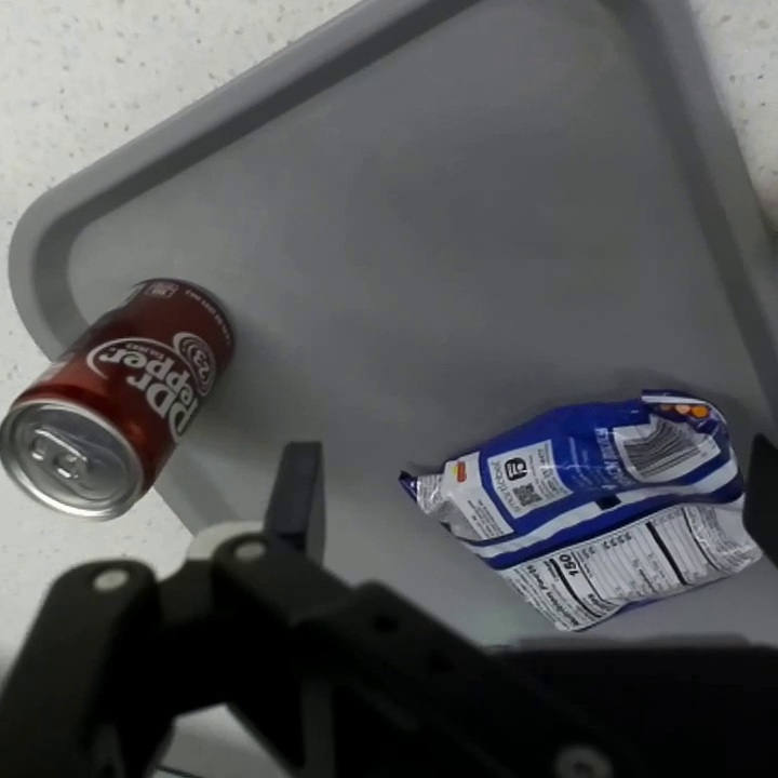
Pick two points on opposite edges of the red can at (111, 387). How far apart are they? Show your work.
Real size ~ 5.4 cm
Edges: (71, 347), (173, 449)
Size in pixels = sqrt((173 - 71)**2 + (449 - 347)**2) = 144 px
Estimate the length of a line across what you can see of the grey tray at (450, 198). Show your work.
Real size ~ 30.3 cm
Edges: (162, 493), (738, 150)
Size in pixels = sqrt((738 - 162)**2 + (493 - 150)**2) = 670 px
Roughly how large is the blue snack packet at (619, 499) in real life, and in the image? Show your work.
Real size ~ 11.7 cm
Edges: (476, 552), (735, 458)
Size in pixels = sqrt((735 - 476)**2 + (552 - 458)**2) = 276 px
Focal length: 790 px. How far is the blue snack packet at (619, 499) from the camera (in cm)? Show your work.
Depth = focal length * real size / size in pixels = 790 * 11.7 / 276 = 33.5 cm
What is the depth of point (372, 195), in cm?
31.7
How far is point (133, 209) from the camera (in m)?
0.336
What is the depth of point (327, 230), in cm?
32.7
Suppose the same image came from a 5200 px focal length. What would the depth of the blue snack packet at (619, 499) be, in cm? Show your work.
Depth = focal length * real size / size in pixels = 5200 * 11.7 / 276 = 220.4 cm
